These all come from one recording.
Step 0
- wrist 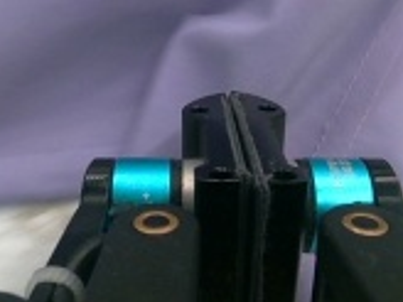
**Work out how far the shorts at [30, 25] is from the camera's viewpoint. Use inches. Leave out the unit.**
4.4

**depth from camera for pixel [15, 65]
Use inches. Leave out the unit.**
4.4

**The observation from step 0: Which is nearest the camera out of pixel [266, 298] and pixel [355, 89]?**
pixel [266, 298]

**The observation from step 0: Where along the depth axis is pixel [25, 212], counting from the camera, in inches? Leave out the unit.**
4.2

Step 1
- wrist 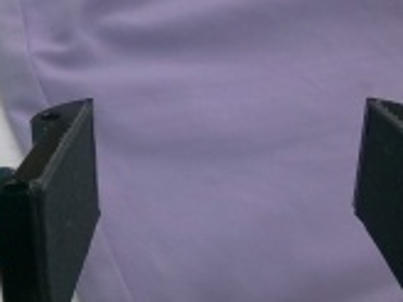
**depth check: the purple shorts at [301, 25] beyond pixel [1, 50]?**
yes

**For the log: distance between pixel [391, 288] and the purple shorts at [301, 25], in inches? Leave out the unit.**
4.9

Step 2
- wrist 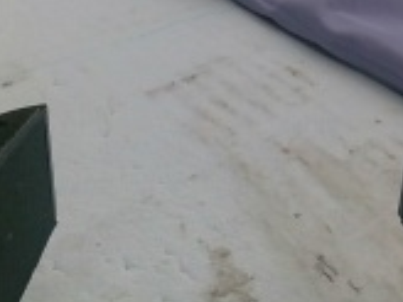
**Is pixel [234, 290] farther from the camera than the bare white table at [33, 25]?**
no

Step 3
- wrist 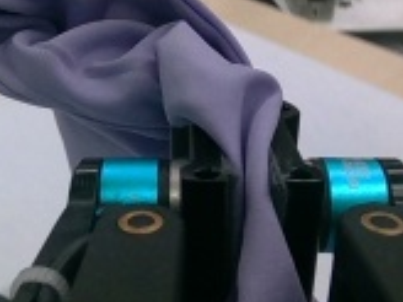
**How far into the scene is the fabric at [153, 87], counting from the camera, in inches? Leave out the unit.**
4.6

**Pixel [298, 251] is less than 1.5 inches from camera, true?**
no

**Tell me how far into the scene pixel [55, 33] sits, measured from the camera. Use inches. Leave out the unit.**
5.4

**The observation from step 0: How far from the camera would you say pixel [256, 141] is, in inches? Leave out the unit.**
3.4

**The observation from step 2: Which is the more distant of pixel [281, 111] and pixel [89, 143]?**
pixel [281, 111]

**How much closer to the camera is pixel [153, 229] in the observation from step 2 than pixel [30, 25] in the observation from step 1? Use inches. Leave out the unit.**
1.7

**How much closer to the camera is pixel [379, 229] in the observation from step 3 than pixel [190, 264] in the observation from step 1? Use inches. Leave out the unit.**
2.9

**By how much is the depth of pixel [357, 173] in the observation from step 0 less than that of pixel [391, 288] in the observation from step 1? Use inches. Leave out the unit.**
2.6

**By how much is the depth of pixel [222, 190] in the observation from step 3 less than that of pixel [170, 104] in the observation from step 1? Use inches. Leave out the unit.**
4.0

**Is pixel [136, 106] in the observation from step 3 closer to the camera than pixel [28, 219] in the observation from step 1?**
no

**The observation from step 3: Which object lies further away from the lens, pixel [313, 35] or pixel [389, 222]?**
pixel [313, 35]

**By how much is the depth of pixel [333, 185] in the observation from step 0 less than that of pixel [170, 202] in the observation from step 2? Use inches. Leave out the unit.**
3.7

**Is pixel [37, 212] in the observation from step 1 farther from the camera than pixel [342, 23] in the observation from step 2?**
no

